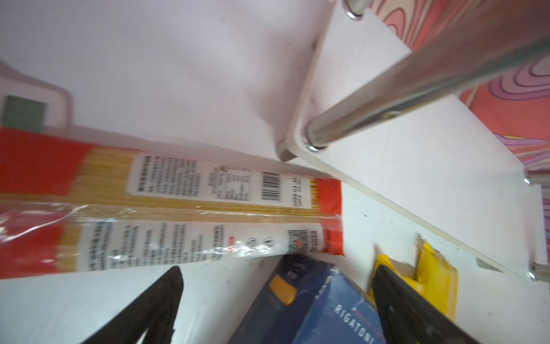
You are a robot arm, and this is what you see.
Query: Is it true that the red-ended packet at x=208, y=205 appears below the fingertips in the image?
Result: No.
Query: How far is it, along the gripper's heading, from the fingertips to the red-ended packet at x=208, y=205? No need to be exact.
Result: Around 0.07 meters forward.
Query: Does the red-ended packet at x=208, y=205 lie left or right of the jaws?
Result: My answer: left.
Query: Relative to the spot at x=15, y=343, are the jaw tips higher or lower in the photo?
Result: In the photo, the jaw tips appear higher than the spot at x=15, y=343.
